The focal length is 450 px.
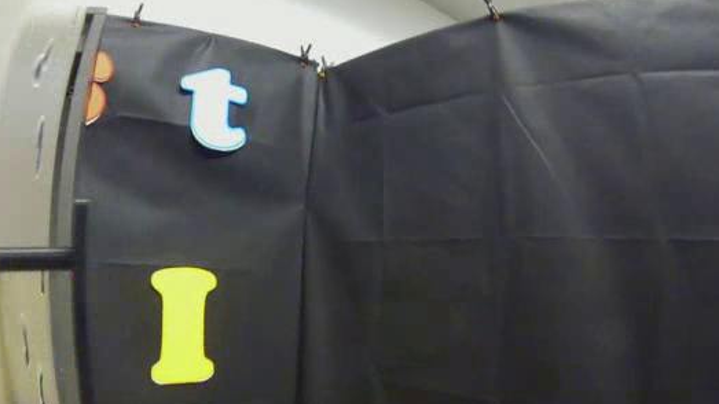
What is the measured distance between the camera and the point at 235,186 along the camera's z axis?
0.937 m

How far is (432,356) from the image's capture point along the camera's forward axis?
0.782 m

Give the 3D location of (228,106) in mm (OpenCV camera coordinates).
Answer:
(-277, -254, 957)

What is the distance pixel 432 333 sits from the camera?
2.609 feet

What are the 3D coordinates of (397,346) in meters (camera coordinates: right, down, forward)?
(0.079, 0.318, 0.830)

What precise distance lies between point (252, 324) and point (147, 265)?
0.264 m

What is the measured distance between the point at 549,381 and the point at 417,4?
1.541 meters

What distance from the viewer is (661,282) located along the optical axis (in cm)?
58.3

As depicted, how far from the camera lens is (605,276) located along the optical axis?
0.639 m

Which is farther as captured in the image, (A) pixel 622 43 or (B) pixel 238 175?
(B) pixel 238 175

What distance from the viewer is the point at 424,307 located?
0.820 metres

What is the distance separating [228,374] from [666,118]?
1003 mm

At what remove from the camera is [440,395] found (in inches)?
29.48

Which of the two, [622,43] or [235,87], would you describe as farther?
[235,87]

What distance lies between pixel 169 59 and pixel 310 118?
0.374 m

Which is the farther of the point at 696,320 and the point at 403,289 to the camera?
the point at 403,289

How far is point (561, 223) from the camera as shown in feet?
2.307

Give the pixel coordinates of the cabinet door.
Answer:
(2,237)
